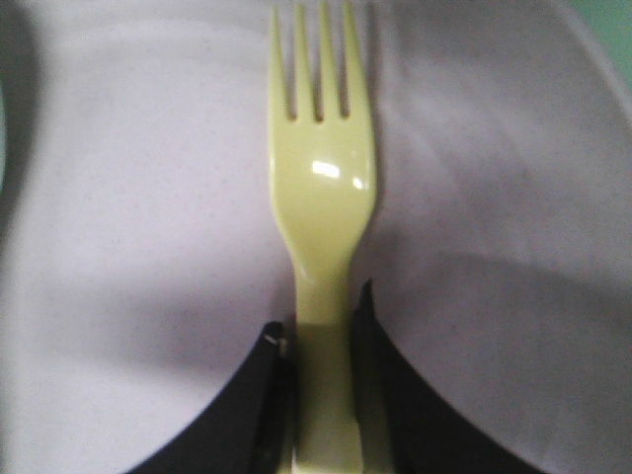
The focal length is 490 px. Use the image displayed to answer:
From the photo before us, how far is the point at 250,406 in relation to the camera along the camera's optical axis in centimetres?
7.8

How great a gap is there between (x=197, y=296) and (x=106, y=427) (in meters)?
0.046

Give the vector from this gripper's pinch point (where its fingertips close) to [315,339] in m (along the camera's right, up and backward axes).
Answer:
(-0.002, 0.006, 0.005)

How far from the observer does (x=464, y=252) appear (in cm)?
12.0

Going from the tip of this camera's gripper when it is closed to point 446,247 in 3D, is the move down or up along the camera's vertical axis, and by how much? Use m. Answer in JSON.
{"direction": "up", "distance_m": 0.027}

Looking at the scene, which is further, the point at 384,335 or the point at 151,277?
the point at 151,277

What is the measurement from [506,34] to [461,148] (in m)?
0.026

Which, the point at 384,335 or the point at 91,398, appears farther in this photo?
the point at 91,398

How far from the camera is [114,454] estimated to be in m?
0.135

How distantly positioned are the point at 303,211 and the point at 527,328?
0.062 meters

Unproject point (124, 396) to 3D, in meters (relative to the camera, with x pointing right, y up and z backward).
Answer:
(-0.051, -0.046, -0.132)

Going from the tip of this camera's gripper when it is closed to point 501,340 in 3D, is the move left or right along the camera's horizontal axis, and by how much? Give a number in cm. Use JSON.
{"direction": "right", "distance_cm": 4.4}

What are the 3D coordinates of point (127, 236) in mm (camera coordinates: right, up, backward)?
(-47, -3, -124)

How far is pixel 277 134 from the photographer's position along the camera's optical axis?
0.112 meters

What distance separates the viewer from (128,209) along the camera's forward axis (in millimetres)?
122

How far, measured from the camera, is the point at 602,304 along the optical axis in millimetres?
114

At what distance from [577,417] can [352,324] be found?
6.0 cm

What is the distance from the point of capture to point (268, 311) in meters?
0.126

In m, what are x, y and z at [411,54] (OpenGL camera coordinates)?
(0.023, 0.039, -0.112)

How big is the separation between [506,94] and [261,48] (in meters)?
0.057

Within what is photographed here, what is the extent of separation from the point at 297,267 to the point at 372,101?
1.68 inches

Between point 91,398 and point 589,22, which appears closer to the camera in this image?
point 589,22

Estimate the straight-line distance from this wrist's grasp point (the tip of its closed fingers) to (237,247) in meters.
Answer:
0.035

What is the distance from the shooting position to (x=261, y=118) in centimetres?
11.7

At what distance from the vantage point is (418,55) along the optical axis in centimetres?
11.2
